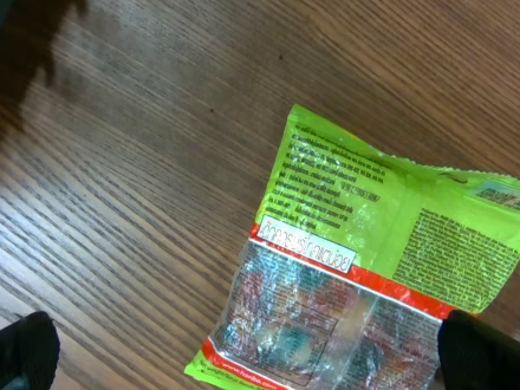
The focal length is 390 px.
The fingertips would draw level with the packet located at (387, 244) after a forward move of 0.09 meters.
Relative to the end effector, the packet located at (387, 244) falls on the right.
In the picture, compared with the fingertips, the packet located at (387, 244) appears higher.
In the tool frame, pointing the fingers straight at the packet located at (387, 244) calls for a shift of 0.07 meters to the right and 0.03 meters down.
